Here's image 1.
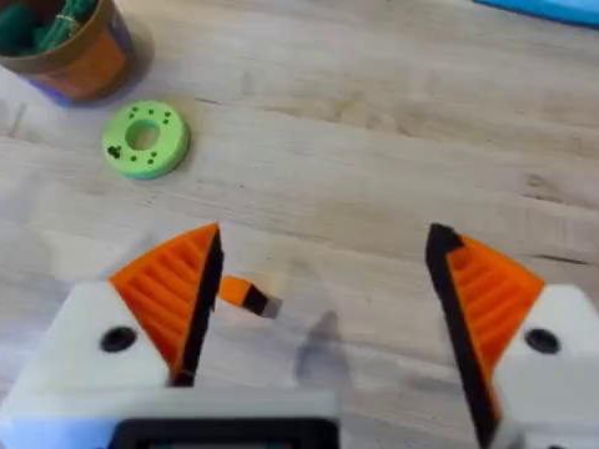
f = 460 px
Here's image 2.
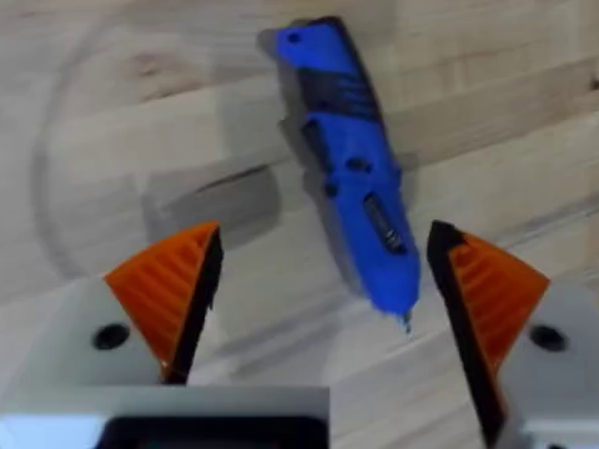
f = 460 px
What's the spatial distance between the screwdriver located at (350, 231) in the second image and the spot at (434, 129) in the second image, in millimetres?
Best guess: 109 mm.
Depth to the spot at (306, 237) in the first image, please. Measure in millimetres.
The camera is 461 mm from the spot at (306, 237) in the first image.
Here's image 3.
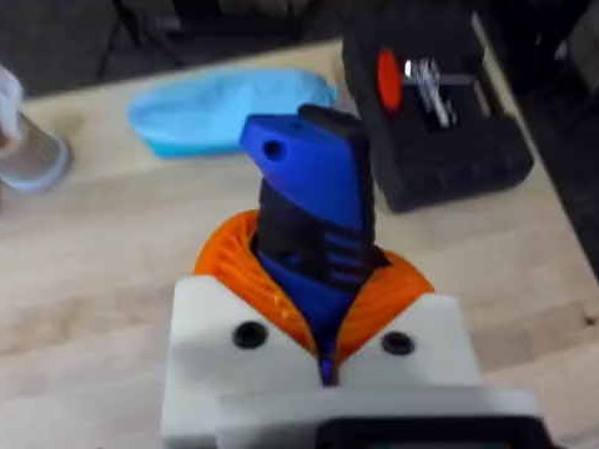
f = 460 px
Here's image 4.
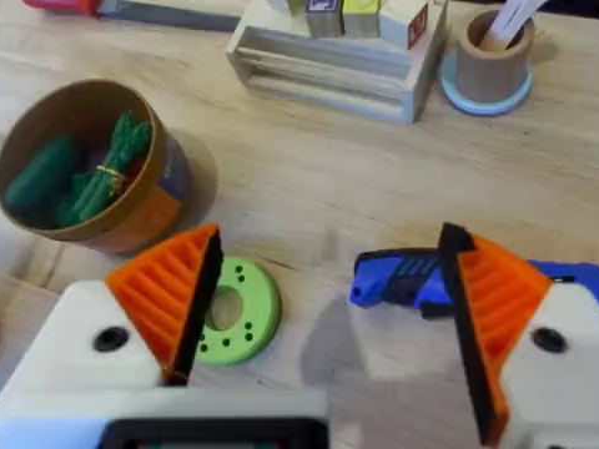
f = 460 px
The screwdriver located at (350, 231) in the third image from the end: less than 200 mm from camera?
No
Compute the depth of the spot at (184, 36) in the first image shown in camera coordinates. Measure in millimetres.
The depth is 555 mm.
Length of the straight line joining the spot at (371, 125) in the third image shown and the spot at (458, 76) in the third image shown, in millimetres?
118 mm or so.
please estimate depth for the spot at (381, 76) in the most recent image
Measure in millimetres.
Looks like 404 mm.
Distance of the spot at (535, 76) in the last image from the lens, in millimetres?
Around 413 mm.
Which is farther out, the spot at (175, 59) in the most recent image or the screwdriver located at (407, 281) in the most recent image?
The spot at (175, 59) in the most recent image, I'd say.
